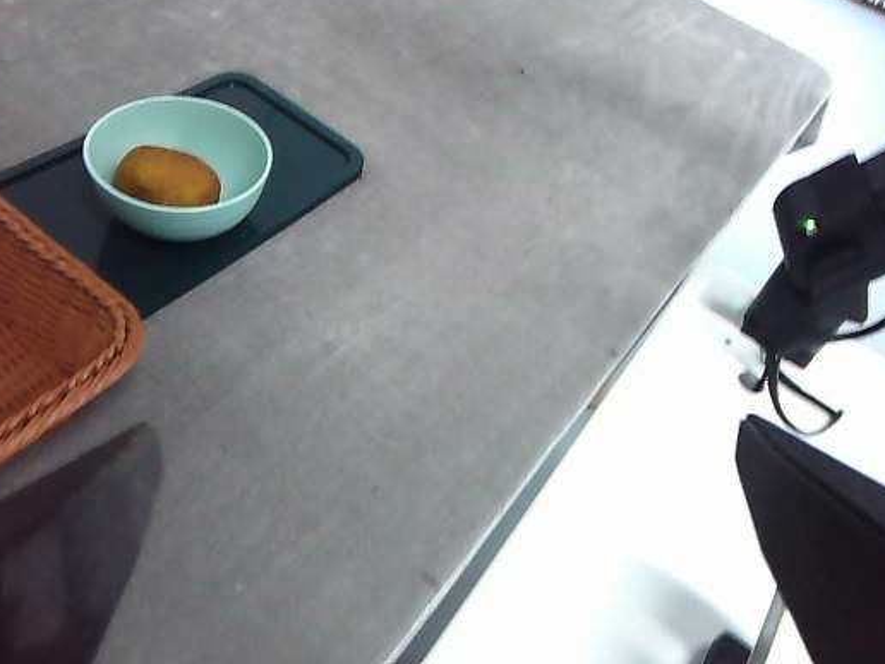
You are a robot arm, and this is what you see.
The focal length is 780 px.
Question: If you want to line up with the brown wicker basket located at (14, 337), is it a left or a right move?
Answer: left

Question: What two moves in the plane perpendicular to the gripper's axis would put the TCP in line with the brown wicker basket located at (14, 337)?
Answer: left 26.0 centimetres / down 13.8 centimetres

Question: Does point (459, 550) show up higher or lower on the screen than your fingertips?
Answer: lower

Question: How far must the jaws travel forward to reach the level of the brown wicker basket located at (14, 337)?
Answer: 31.2 centimetres

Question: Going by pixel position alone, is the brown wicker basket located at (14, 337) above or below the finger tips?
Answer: above

